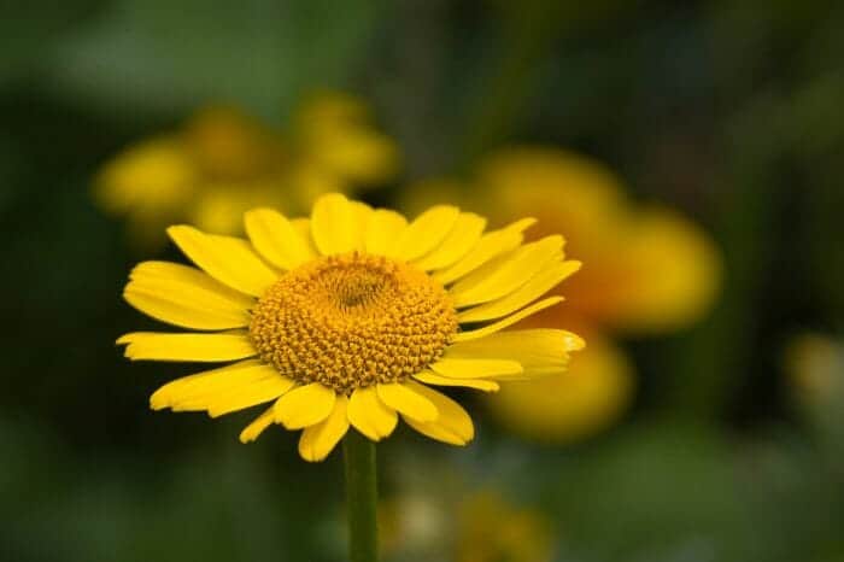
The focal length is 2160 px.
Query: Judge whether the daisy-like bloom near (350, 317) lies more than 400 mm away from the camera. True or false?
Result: False
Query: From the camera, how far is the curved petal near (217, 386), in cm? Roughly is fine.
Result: Approximately 16 cm
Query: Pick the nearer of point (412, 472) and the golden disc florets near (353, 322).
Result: The golden disc florets near (353, 322)
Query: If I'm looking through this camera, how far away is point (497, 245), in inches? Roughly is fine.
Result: Approximately 7 in
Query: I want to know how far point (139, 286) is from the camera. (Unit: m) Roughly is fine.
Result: Approximately 0.18 m
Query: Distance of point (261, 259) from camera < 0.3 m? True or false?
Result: True
